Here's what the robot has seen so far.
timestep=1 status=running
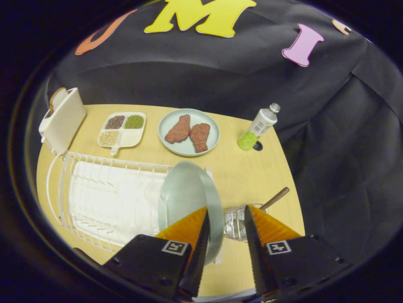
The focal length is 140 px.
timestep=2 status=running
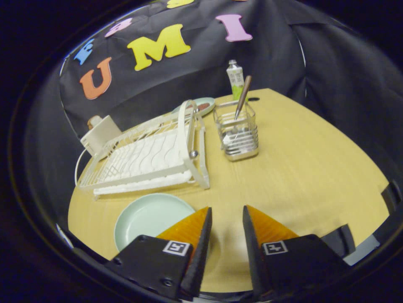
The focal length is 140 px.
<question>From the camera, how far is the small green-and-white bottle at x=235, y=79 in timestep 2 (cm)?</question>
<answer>about 41.1 cm</answer>
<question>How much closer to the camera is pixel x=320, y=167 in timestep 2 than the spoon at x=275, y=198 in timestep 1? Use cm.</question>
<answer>5.9 cm</answer>
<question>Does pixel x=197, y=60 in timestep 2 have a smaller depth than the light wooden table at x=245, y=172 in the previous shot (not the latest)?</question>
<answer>no</answer>
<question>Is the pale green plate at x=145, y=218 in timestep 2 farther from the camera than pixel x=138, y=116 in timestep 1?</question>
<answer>no</answer>
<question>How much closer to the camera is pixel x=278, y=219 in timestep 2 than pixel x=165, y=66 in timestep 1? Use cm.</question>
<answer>26.6 cm</answer>
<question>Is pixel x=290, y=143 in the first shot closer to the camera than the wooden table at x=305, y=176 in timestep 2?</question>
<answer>no</answer>
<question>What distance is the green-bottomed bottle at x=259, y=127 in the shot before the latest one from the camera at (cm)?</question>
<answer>about 36.7 cm</answer>
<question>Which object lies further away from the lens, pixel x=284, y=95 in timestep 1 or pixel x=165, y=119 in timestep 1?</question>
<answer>pixel x=284, y=95 in timestep 1</answer>
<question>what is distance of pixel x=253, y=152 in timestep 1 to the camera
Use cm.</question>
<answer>about 48.7 cm</answer>
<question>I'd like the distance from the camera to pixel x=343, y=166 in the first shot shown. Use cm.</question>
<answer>about 41.4 cm</answer>
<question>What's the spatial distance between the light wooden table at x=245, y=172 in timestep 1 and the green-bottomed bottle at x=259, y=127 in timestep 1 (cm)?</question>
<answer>about 17.4 cm</answer>
